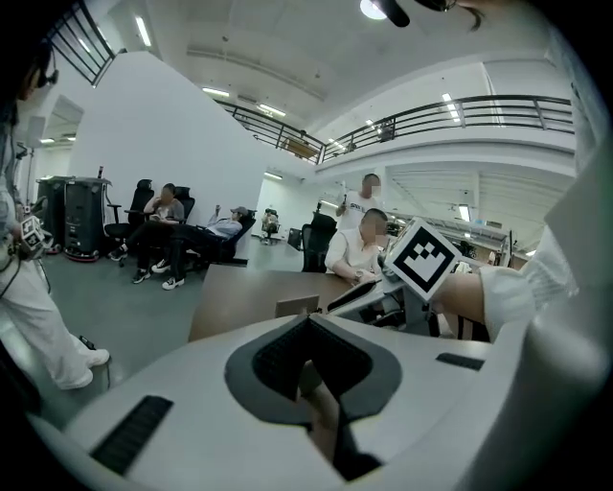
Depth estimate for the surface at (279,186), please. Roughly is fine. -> I'd estimate 476 cm.
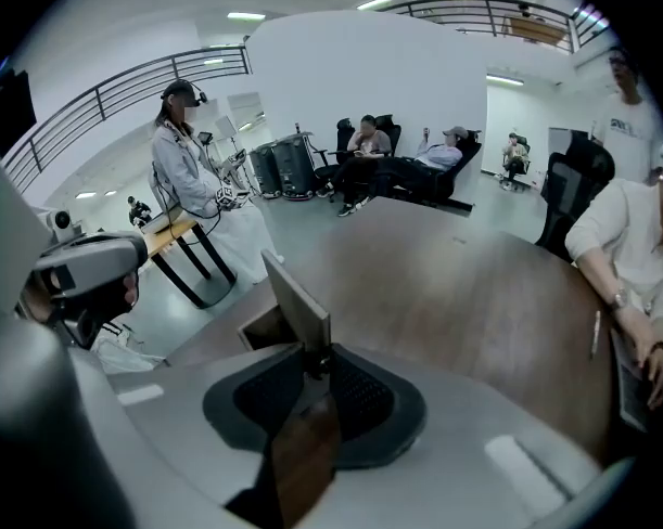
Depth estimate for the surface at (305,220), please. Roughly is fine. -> I'd estimate 210 cm.
